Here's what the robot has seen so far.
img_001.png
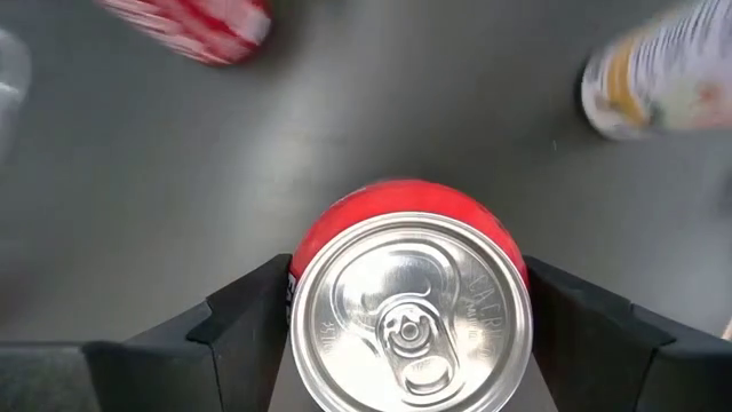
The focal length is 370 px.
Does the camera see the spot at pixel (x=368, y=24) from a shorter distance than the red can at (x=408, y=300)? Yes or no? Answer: No
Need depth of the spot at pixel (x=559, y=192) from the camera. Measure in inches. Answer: 9.6 inches
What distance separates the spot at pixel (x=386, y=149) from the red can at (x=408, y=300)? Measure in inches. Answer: 6.6 inches
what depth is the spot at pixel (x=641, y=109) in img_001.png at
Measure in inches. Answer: 7.3 inches
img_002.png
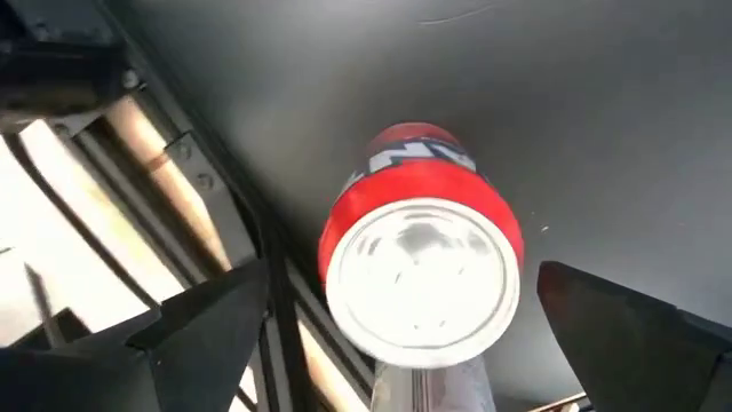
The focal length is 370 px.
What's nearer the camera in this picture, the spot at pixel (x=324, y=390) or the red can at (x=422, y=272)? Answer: The red can at (x=422, y=272)
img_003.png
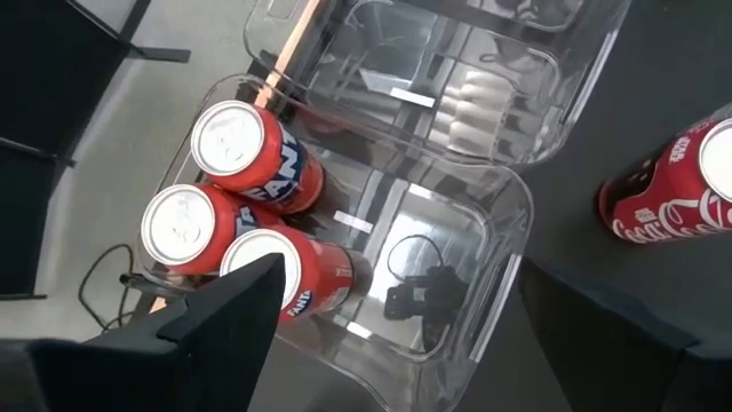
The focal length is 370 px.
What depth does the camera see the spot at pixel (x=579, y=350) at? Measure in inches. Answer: 3.2 inches
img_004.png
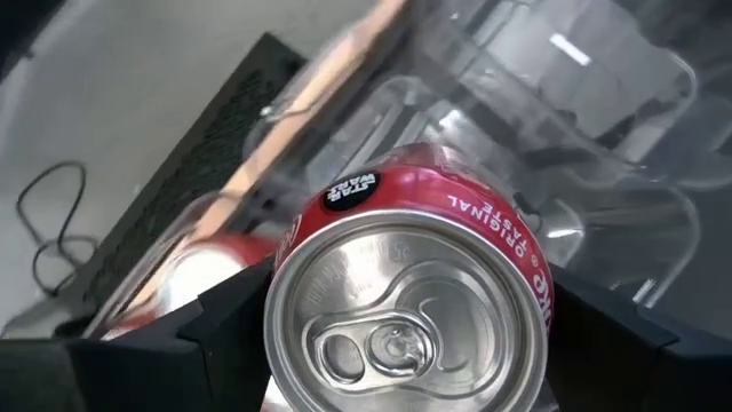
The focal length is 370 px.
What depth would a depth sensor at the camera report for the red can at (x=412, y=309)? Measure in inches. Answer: 3.1 inches
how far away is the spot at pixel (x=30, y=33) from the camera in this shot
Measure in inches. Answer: 49.8 inches
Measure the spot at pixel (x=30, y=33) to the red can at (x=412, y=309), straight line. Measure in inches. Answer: 70.3 inches
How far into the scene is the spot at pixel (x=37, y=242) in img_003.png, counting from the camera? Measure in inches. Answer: 55.5 inches
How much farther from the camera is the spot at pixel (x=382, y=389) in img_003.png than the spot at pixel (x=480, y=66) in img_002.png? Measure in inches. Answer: 2.0 inches
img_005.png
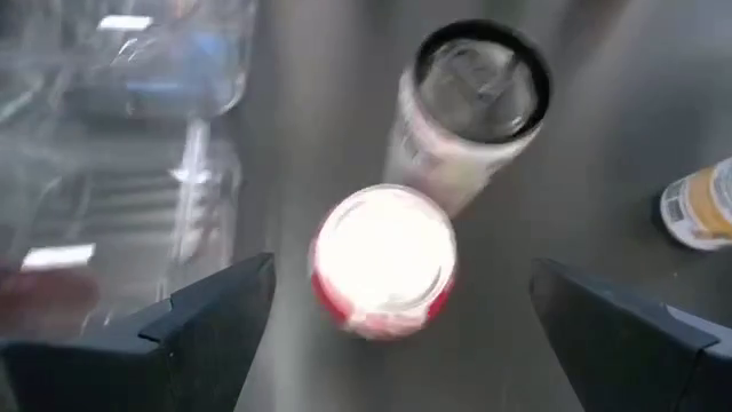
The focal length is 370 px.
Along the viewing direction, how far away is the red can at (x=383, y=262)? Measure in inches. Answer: 6.0 inches
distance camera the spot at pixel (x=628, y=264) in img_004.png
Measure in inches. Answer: 10.4 inches
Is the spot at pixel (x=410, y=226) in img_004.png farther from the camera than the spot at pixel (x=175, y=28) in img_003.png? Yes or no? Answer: No
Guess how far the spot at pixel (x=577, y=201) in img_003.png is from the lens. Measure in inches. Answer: 13.0 inches
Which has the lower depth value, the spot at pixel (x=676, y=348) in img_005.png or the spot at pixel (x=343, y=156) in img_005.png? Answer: The spot at pixel (x=676, y=348) in img_005.png
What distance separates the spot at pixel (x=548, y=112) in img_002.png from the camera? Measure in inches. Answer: 8.1 inches
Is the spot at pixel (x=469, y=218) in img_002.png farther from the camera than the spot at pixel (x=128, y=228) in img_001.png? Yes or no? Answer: No
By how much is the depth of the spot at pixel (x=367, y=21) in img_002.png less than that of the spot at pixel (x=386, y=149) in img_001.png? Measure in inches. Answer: 1.9 inches
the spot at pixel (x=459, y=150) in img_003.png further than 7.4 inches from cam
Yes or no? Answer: Yes
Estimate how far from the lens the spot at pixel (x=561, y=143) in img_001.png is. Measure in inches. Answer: 9.5 inches
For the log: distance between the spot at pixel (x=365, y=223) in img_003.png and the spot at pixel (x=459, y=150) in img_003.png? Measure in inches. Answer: 4.5 inches
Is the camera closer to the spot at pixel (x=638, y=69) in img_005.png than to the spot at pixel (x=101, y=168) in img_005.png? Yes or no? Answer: No
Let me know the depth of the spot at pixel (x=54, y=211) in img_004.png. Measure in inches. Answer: 49.6 inches
